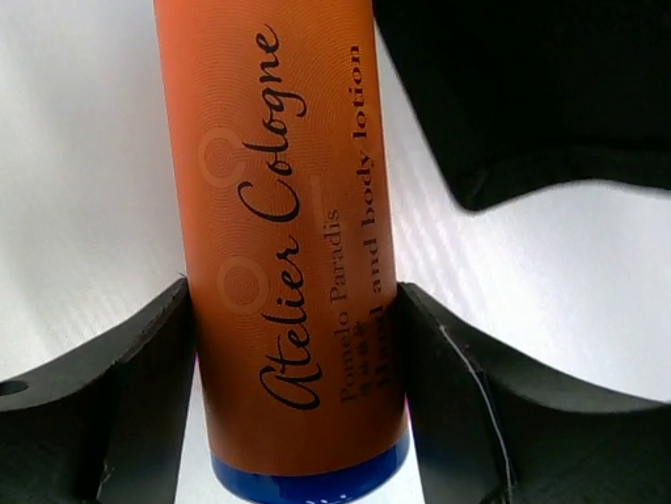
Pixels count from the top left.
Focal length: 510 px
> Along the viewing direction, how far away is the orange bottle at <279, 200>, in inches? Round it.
I'd say 4 inches.
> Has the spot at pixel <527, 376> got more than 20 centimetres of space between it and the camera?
no
